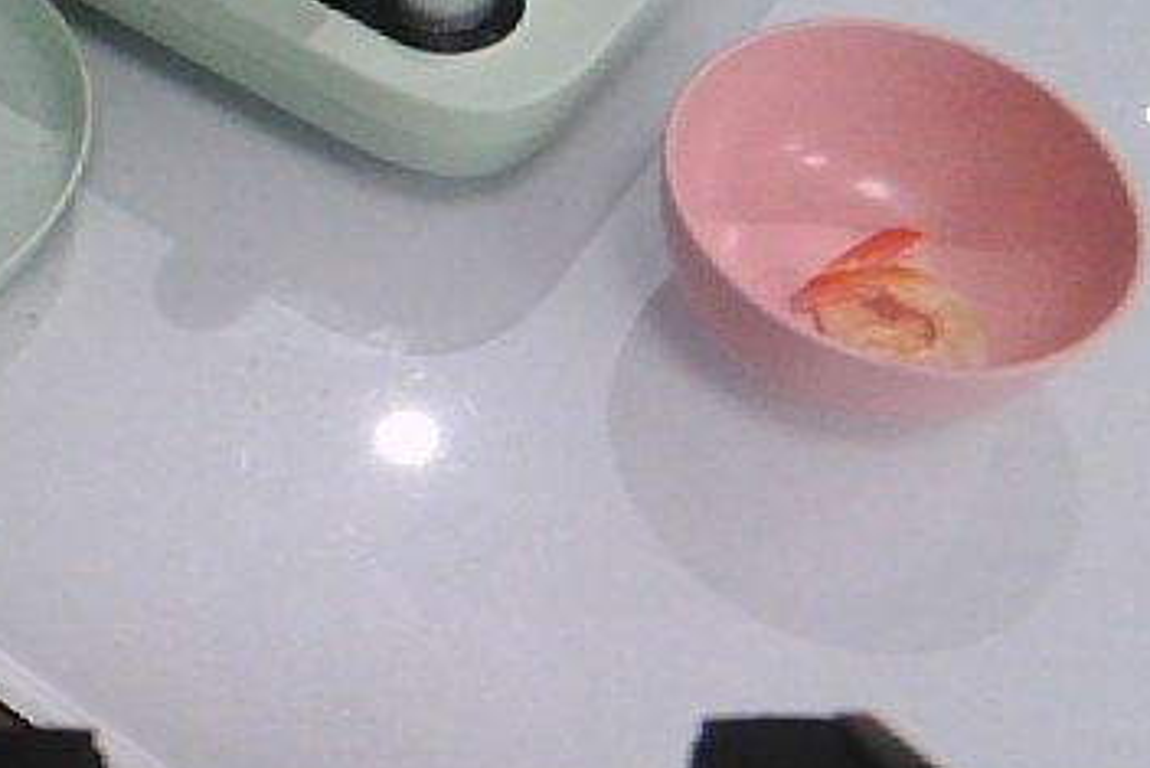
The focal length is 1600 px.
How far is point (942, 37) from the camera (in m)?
0.480
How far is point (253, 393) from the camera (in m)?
0.459
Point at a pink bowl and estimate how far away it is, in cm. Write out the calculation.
Location: (821, 132)
Edge pixels: (668, 218), (1138, 218)
Apparent size = 1138 - 668 = 470 px
Physical size ≈ 13.3 cm
Distance = focal length · physical size / apparent size = 1600 · 13.3 / 470 = 45.3 cm
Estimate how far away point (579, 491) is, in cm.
45.1
